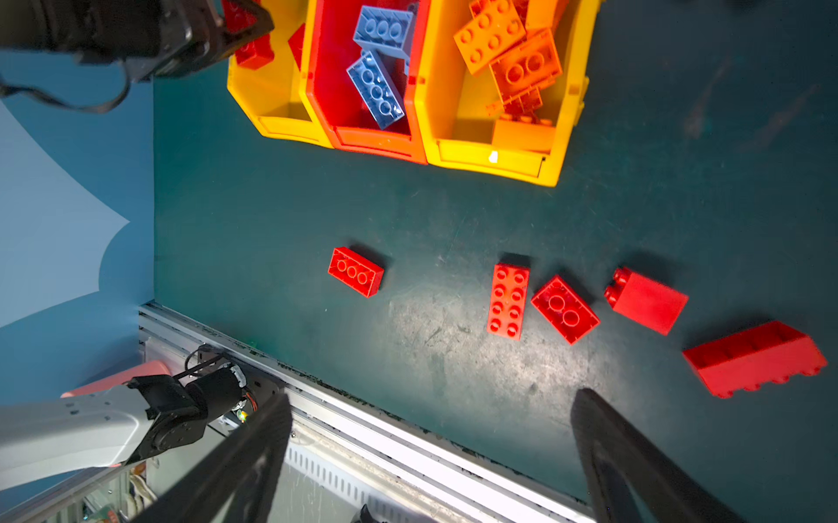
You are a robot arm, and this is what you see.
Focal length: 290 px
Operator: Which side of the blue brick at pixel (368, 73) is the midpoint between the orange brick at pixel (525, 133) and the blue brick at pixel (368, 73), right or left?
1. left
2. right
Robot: 2.
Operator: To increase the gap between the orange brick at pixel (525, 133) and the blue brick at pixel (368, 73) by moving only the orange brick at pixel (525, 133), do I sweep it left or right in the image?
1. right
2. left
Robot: 1.
